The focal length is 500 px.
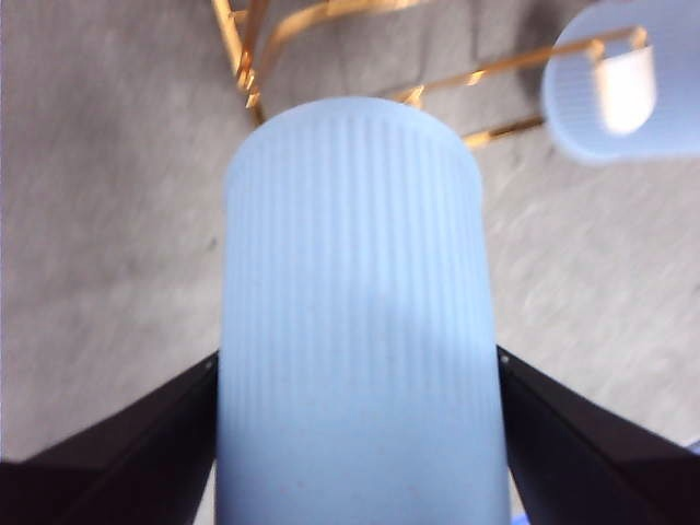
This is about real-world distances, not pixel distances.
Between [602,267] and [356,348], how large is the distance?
0.314 meters

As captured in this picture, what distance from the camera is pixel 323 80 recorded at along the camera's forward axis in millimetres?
281

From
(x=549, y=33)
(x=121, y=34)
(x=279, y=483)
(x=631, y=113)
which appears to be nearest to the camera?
(x=279, y=483)

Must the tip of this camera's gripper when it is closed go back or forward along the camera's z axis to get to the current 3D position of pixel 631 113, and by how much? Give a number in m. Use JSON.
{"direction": "forward", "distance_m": 0.034}

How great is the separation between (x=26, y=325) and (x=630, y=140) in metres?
0.327

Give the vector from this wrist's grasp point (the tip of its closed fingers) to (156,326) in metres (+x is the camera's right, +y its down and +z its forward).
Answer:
(-0.115, 0.009, 0.151)

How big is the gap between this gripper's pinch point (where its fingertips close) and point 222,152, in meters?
0.184

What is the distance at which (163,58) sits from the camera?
26.0cm

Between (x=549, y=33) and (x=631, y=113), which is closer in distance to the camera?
(x=631, y=113)

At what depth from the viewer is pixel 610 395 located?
1.227 feet

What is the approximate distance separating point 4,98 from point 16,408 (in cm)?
16.4

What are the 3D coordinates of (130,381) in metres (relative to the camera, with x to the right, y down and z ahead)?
(-0.130, 0.068, 0.286)

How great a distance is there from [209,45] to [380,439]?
0.246 metres

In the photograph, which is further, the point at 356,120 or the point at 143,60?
the point at 143,60

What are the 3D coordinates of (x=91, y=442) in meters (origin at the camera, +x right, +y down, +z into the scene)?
(-0.045, 0.030, 0.084)

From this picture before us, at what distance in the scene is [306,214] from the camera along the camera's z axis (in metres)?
0.097

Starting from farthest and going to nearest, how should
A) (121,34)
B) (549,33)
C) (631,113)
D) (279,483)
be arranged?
(549,33), (121,34), (631,113), (279,483)

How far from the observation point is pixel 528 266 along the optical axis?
336mm

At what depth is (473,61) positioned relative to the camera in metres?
0.300

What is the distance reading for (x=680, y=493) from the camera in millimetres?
65

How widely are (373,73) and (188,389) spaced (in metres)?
0.232

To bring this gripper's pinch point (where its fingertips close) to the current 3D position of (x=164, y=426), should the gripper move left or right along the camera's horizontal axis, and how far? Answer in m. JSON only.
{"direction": "left", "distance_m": 0.036}

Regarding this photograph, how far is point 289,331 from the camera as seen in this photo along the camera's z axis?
9.1 centimetres

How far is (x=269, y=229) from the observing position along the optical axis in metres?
0.100

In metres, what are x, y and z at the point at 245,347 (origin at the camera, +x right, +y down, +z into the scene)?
(-0.022, 0.016, 0.097)

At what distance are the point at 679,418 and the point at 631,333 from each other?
0.310ft

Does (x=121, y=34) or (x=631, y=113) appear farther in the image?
(x=121, y=34)
